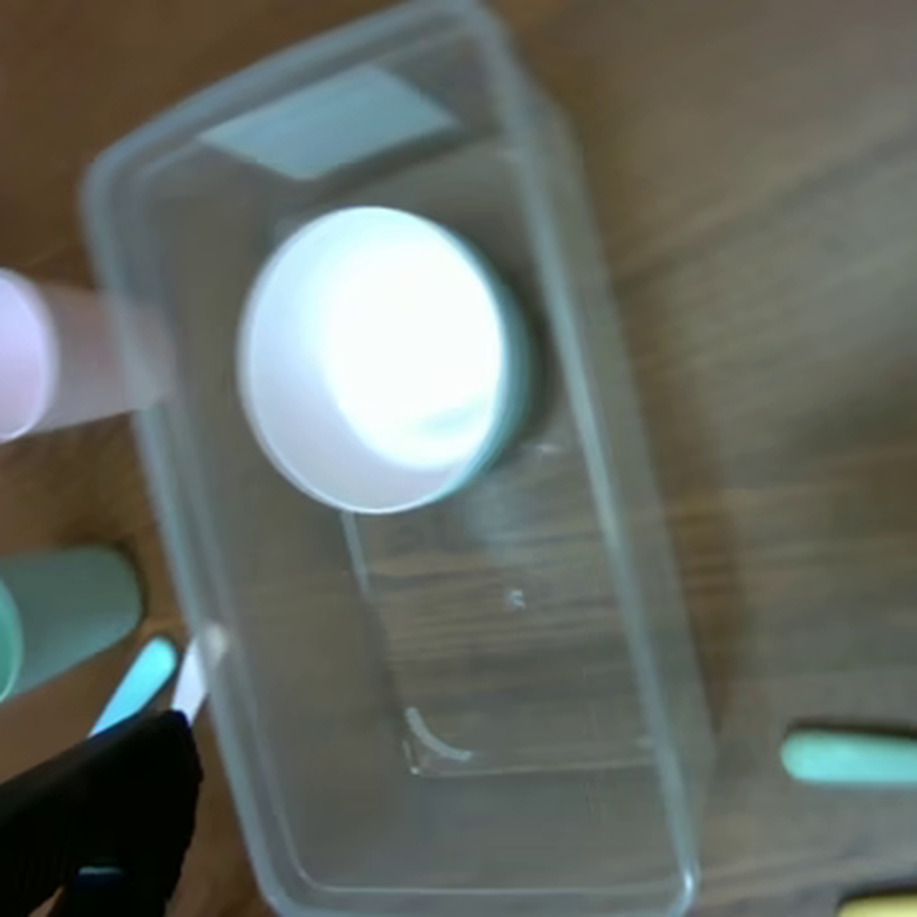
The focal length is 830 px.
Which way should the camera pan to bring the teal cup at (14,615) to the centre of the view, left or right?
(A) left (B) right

(A)

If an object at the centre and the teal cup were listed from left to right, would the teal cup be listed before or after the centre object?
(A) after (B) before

(B)

